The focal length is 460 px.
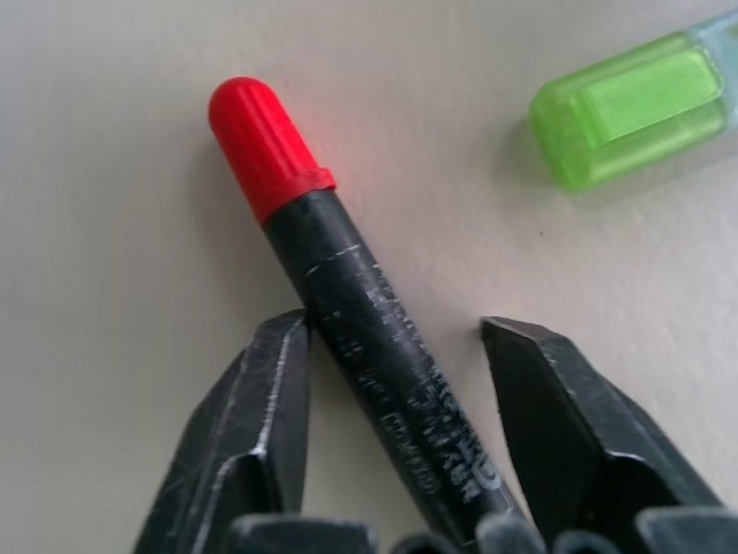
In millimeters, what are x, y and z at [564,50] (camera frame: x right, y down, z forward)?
(47, -53, 105)

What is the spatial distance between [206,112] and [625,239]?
101mm

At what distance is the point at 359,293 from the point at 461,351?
0.030 metres

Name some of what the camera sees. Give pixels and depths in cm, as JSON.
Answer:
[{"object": "slim red marker", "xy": [345, 312], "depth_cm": 8.9}]

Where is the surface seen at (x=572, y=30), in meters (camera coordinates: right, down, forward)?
(0.049, -0.057, 0.105)

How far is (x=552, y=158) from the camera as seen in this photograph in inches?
3.90

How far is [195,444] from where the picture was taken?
6.1 cm

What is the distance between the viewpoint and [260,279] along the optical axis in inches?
4.10

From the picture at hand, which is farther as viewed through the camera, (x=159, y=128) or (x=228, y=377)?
(x=159, y=128)

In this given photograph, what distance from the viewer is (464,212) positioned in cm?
10.4

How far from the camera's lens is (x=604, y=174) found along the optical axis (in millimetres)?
96

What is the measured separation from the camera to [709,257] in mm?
102

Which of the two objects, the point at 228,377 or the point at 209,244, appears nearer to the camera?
the point at 228,377

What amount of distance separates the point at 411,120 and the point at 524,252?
1.58 inches

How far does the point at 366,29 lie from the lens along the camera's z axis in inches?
4.25

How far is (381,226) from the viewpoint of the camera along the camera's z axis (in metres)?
0.105

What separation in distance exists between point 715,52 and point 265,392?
0.354 ft
